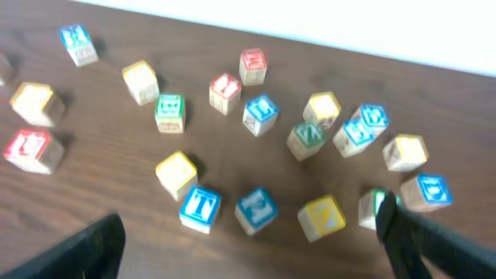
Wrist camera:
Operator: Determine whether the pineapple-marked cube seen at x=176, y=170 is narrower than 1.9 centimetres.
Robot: no
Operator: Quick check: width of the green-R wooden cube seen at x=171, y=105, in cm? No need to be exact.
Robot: ~3 centimetres
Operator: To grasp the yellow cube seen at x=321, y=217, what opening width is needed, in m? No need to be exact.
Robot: ~0.04 metres
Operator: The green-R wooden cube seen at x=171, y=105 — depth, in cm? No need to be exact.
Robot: ~29 centimetres
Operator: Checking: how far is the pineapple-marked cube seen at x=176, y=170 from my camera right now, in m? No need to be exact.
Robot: ~0.25 metres
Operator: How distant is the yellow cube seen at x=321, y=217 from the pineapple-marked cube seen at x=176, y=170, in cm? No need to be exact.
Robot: ~15 centimetres
